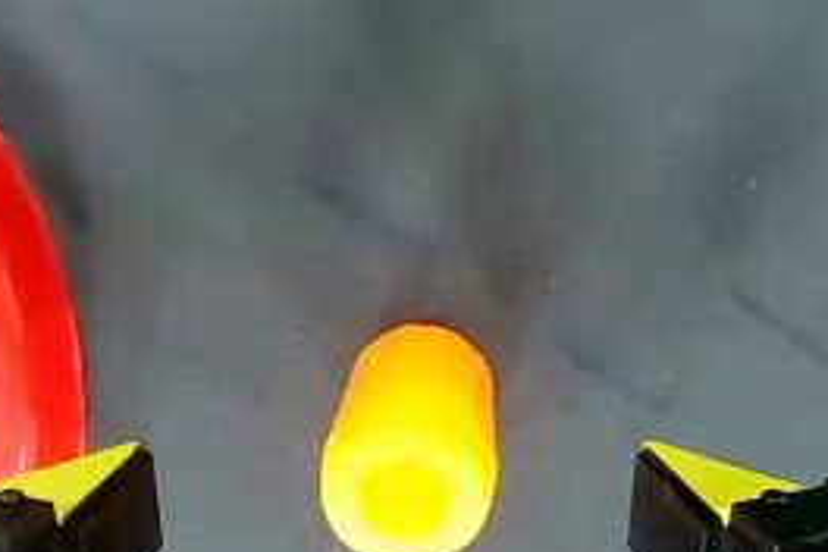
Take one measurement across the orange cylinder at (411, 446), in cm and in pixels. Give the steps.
Real size ~ 2.9 cm
Edge pixels: (324, 446), (500, 446)
Size in pixels = 500 - 324 = 176 px
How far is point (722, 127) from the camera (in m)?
0.143
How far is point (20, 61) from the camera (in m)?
0.152
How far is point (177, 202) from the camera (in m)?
0.151
